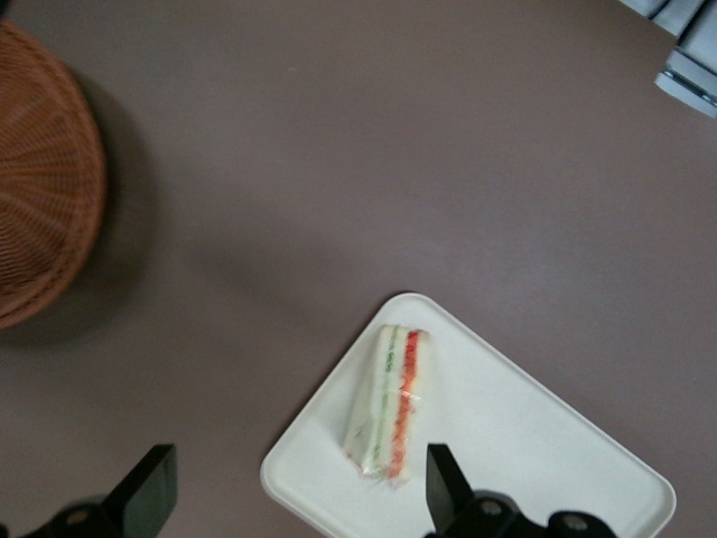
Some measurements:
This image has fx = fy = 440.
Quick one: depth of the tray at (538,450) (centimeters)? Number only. 44.7
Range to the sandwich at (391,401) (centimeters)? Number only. 39.0
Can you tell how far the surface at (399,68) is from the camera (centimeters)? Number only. 42.5
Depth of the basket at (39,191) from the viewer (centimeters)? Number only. 42.0
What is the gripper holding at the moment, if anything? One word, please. Nothing
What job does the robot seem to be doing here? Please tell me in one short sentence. It seems to be moving a wrapped sandwich to or from a white tray.
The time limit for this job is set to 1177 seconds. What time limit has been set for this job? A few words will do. 1177 seconds
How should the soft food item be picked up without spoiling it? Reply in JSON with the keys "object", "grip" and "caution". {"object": "sandwich", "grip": "gentle", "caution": "avoid squashing it or tearing the clear wrapper"}
